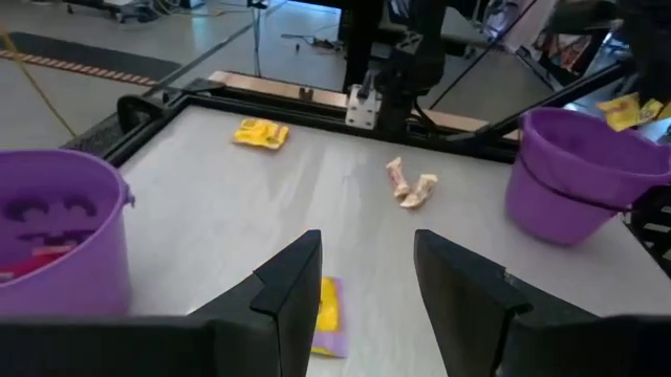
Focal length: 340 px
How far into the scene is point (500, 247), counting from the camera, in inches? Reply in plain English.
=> Estimated at 16.7 inches.
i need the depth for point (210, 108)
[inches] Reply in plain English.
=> Close to 23.5 inches.
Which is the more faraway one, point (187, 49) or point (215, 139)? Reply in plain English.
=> I'd go with point (187, 49).
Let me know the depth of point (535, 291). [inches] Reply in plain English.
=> 2.6 inches from the camera.
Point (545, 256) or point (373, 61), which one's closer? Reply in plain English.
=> point (545, 256)
